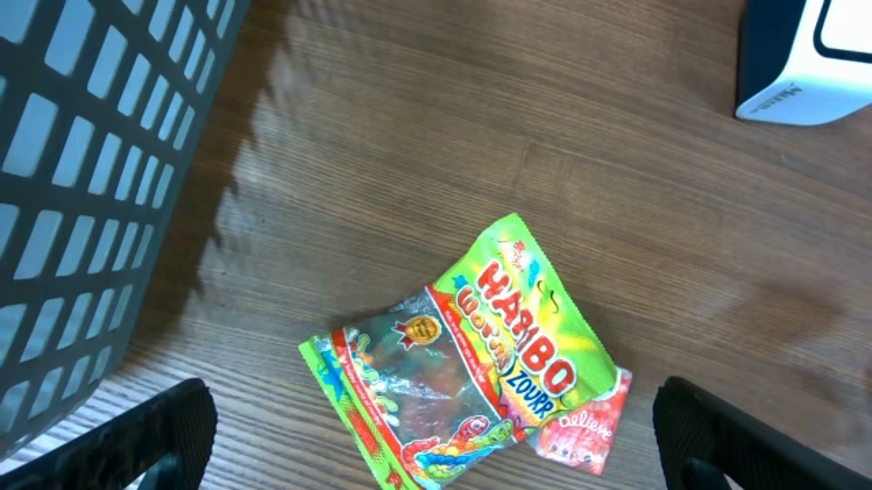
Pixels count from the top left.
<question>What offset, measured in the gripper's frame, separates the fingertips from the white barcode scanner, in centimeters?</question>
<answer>right: 24.9 cm, then up: 7.0 cm, then forward: 25.7 cm</answer>
